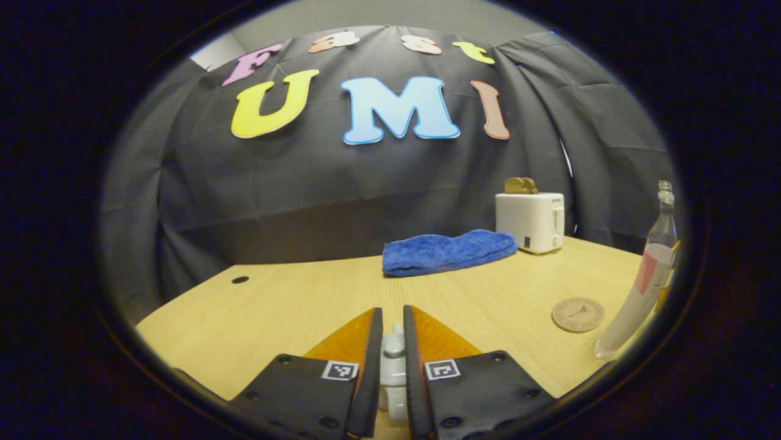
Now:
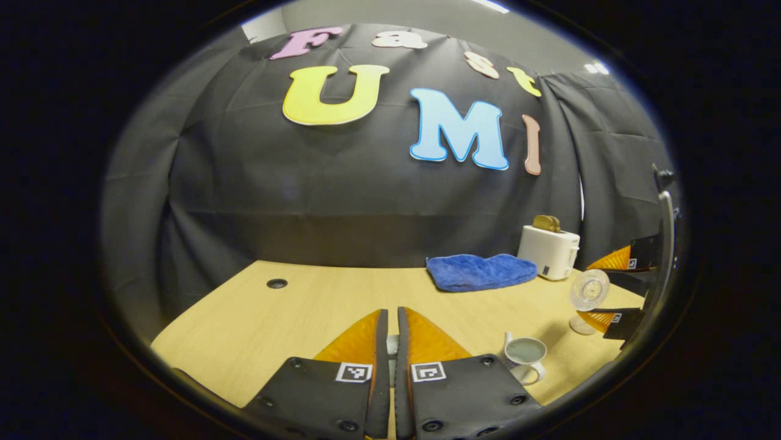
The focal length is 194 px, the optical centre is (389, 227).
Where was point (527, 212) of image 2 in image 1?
[500, 179]
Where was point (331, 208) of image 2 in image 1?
[280, 207]
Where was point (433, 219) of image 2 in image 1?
[380, 202]
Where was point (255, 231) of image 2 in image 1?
[227, 238]
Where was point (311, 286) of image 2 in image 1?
[269, 280]
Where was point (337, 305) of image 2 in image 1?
[277, 294]
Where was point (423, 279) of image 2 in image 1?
[375, 266]
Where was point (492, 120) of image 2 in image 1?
[433, 91]
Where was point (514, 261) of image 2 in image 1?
[488, 236]
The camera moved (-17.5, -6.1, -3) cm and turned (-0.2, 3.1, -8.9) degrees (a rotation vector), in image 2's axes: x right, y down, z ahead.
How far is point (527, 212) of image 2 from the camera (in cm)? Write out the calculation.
Match in image 1: (500, 179)
Lens distortion: too large to triangulate
Depth ≈ 63.3 cm
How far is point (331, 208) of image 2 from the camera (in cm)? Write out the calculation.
Match in image 1: (280, 207)
Lens distortion: too large to triangulate
Depth ≈ 52.5 cm
